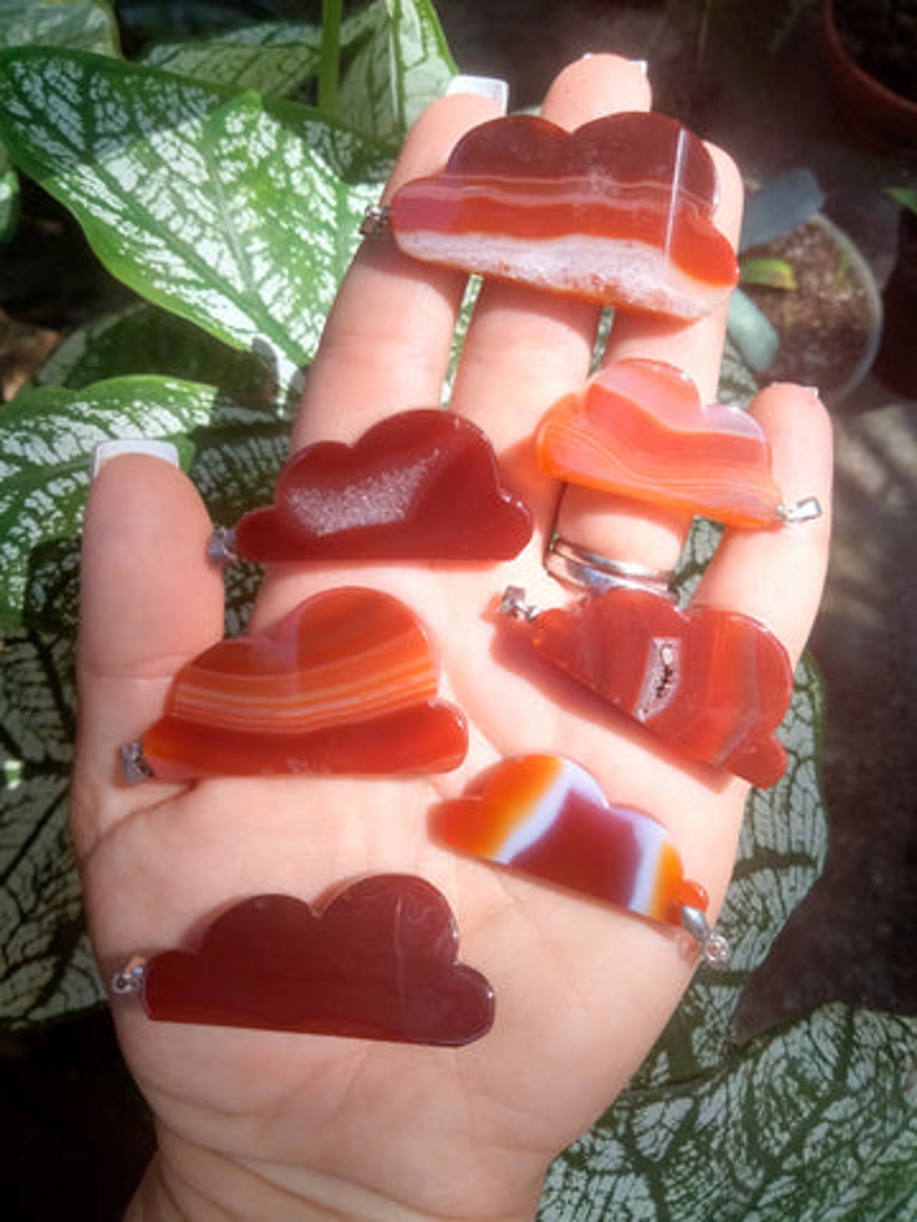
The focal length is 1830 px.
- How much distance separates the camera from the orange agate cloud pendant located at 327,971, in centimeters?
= 25.4
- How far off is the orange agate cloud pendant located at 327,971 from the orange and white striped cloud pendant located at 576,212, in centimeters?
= 11.7
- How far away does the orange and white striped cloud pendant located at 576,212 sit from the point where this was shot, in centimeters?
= 27.5
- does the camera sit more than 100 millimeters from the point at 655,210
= Yes.
